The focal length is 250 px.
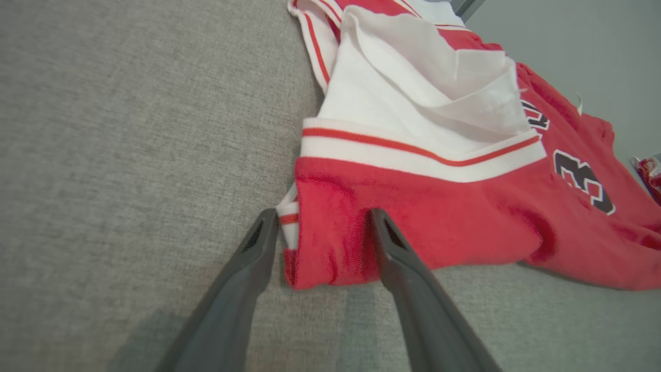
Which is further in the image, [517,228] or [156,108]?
[517,228]

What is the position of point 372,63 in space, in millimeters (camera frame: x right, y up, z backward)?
(23, 75, -140)

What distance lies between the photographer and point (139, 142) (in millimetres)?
90

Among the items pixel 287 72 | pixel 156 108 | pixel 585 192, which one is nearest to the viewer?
pixel 156 108

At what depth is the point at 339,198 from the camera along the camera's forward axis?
10.7 cm

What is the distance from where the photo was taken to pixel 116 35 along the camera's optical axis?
10.2 cm

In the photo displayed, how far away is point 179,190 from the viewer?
9.0 cm

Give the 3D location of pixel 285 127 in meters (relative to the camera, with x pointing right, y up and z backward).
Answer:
(-0.021, 0.032, -0.117)

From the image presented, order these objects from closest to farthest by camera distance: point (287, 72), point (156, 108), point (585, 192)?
point (156, 108) < point (287, 72) < point (585, 192)

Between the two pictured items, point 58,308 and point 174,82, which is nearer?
point 58,308

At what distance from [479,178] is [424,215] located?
1.86 inches

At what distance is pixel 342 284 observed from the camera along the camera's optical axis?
100 millimetres

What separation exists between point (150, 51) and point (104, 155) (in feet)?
0.173

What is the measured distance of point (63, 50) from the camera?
9.1 centimetres

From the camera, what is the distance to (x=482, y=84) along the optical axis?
0.479 ft

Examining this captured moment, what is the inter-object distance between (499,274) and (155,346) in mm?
161

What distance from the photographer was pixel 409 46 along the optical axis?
0.485ft

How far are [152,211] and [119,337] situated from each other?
1.52 inches

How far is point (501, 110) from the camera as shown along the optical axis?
0.469 ft

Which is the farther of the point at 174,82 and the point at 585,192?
the point at 585,192

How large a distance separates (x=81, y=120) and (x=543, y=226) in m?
0.222

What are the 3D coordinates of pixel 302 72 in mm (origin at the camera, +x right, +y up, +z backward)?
(-15, 67, -134)

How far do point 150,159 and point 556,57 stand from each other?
2.963ft
